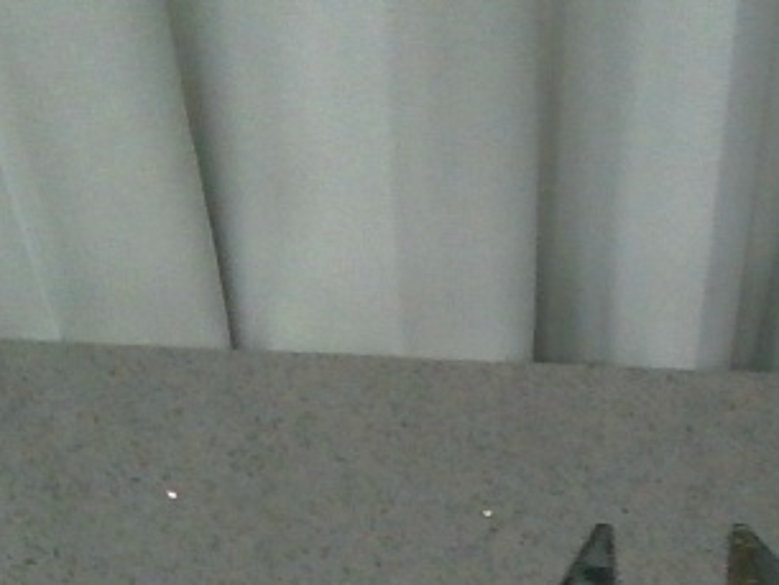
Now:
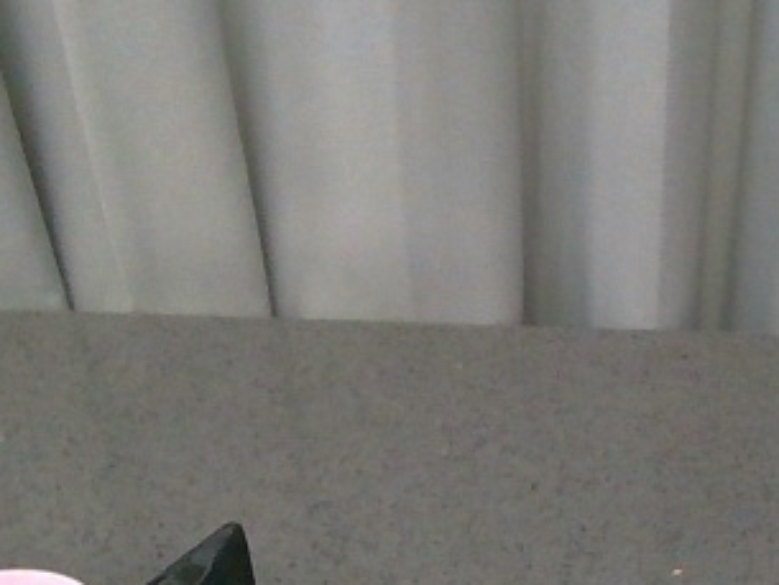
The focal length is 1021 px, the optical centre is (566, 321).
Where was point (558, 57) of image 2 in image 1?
[589, 44]
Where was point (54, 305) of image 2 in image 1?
out of view
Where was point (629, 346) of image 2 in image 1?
[664, 392]
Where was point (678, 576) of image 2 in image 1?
out of view
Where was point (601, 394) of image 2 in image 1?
[637, 459]
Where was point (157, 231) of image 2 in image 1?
[89, 249]
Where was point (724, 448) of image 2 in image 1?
out of view
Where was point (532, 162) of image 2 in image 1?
[551, 170]
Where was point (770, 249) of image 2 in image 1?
out of view
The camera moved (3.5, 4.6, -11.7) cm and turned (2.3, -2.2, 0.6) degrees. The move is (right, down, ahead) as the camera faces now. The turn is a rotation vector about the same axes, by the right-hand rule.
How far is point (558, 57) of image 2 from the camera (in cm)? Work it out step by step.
In image 1: (589, 44)
Lens distortion: small
With the camera's turn undone = (589, 44) rotated by (-2.3, 2.2, -0.6) degrees = (625, 87)
Disparity in x = 625 - 558 = 67 px
Pixels from centre = 625 - 566 = 59 px
Depth = (focal length * move right - pixels from centre * move ahead) / disparity = (1021 * 3.5 - 59 * (-11.7)) / 67 = (3573.5 - (-690.3)) / 67 = 4263.8 / 67 = 63.6 cm
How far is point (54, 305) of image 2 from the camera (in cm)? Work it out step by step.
In image 1: out of view, so can't triangulate
Depth ~ 72.1 cm
